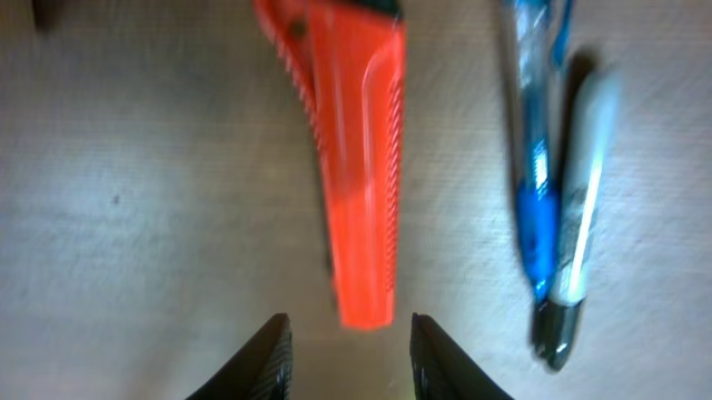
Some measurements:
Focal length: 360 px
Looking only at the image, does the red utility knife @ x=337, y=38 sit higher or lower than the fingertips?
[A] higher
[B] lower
[A]

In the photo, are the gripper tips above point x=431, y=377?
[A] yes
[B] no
[A]

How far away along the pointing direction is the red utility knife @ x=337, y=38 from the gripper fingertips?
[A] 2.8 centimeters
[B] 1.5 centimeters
[A]

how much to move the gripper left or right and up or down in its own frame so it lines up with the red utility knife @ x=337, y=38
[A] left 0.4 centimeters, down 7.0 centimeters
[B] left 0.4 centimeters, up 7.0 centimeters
[B]

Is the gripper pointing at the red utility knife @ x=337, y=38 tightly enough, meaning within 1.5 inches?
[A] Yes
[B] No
[B]

